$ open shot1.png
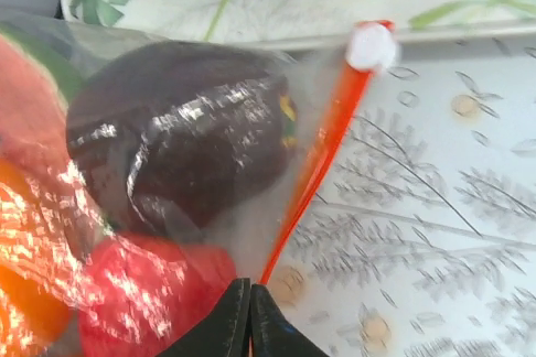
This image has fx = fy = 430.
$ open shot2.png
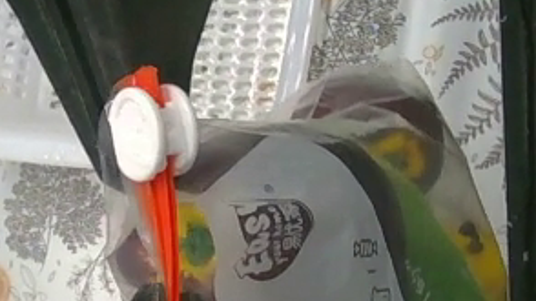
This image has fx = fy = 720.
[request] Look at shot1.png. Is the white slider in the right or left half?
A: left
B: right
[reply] B
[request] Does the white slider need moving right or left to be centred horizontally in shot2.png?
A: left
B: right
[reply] B
